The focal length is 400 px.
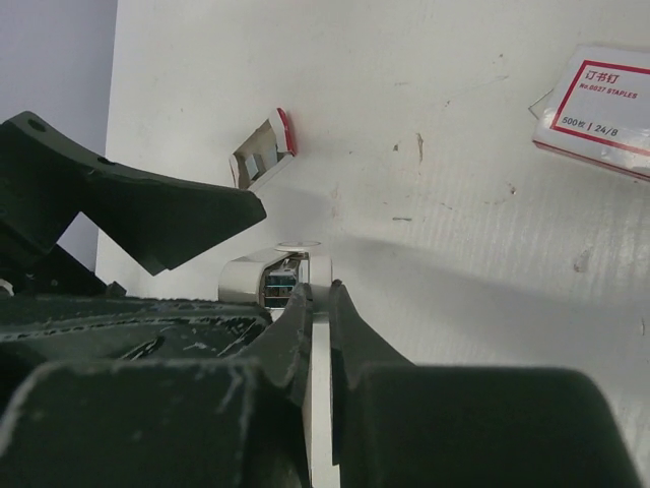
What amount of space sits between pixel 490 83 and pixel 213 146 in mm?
268

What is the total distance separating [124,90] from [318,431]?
0.56 metres

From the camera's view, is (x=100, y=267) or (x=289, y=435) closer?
(x=289, y=435)

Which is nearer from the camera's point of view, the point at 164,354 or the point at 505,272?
the point at 164,354

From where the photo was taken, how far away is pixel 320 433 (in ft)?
0.87

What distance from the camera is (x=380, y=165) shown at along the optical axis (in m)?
0.23

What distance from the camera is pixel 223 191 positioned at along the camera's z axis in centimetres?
20.2

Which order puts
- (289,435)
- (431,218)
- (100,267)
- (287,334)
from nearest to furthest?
(289,435), (287,334), (431,218), (100,267)

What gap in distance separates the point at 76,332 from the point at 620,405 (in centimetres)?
19.0

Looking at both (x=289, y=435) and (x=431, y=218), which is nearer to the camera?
(x=289, y=435)

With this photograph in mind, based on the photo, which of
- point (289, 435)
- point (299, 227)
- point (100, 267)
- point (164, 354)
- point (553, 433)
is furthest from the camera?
point (100, 267)

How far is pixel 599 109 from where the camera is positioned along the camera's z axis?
0.14 meters

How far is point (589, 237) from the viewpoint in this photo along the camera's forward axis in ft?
0.52

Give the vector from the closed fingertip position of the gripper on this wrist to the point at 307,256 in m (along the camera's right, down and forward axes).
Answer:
(-0.007, -0.013, 0.016)

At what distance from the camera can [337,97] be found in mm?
262

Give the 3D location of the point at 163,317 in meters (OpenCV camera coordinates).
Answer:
(-0.049, 0.021, 0.119)

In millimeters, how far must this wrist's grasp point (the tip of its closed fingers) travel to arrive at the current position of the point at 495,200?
97

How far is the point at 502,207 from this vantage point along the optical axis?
0.601 feet

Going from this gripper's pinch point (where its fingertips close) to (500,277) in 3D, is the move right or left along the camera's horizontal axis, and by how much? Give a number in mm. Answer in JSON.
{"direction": "right", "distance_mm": 82}

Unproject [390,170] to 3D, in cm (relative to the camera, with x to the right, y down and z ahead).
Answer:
(3.7, -4.4, 23.0)

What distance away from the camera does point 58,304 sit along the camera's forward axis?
114mm

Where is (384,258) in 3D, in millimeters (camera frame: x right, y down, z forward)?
(34, 7, 231)

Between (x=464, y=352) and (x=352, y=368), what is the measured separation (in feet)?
0.46

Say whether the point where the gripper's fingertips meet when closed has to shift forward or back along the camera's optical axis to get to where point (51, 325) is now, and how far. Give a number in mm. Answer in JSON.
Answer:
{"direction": "back", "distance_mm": 42}

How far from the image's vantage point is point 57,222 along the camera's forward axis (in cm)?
18.5

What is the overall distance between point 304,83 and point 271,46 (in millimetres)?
60

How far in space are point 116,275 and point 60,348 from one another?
0.53 m
